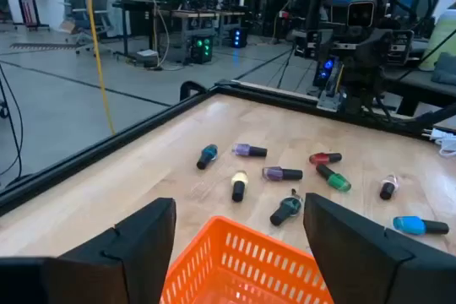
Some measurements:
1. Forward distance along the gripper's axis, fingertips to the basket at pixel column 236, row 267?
12.1 cm
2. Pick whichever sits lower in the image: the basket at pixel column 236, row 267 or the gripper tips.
the basket at pixel column 236, row 267
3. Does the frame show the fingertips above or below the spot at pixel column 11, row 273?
above
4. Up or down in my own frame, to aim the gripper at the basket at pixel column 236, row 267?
down
